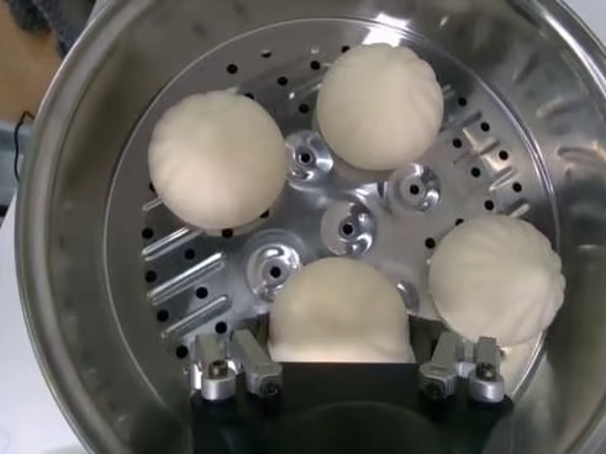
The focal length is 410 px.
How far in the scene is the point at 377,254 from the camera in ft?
0.813

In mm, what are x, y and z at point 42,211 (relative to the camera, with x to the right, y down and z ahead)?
(-112, -7, 177)

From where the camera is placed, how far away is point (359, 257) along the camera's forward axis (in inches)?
9.72

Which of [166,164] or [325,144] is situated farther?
[325,144]

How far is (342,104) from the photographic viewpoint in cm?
22.6

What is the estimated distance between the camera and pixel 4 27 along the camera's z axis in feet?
4.100

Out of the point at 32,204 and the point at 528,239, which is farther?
the point at 528,239

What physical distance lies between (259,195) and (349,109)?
6.9 centimetres

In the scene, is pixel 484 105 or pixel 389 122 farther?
pixel 484 105

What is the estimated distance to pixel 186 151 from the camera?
0.205 metres

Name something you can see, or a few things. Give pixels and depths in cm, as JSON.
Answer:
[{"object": "steamer floor", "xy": [346, 227], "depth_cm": 25.1}]

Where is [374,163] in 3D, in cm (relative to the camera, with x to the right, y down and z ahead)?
(4.2, -3.8, 23.7)

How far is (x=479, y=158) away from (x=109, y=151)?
22.2 cm

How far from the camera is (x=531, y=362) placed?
23.3cm

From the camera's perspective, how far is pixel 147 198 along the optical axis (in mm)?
241

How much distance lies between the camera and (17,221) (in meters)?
0.172

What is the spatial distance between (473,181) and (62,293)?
0.769 feet

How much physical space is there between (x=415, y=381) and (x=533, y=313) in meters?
0.093
